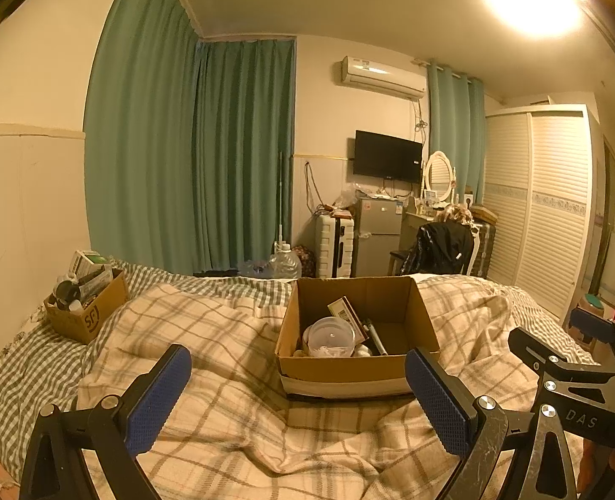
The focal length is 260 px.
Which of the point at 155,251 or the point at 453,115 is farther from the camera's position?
the point at 453,115

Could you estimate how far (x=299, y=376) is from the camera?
310 mm

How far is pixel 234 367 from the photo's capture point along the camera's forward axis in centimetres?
34.7

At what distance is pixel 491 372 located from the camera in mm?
283

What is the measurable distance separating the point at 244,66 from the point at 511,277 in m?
3.437

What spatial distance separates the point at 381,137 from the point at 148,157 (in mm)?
2017

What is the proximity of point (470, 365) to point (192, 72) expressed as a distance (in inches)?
108.04

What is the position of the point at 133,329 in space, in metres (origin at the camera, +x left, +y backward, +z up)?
(0.290, -0.348, -0.127)

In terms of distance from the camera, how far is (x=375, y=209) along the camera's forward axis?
2.137 metres

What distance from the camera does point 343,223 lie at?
206.4cm

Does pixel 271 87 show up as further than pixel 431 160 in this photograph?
No

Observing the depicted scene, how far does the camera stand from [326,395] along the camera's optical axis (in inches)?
12.62

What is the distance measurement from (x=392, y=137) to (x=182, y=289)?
7.929ft

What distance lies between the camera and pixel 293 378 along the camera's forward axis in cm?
31.1

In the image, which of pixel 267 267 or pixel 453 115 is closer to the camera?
pixel 267 267

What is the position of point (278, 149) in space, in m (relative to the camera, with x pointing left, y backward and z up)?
(0.271, -2.340, 0.967)

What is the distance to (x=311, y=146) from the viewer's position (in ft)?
7.634

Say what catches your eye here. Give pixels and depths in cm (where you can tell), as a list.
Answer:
- black jacket (443, 248): 144.6 cm
- open cardboard box (350, 366): 29.7 cm
- smaller cardboard box (86, 316): 39.5 cm
- clear plastic tub (329, 337)
- suitcase (335, 246): 211.7 cm
- water jug (284, 261)
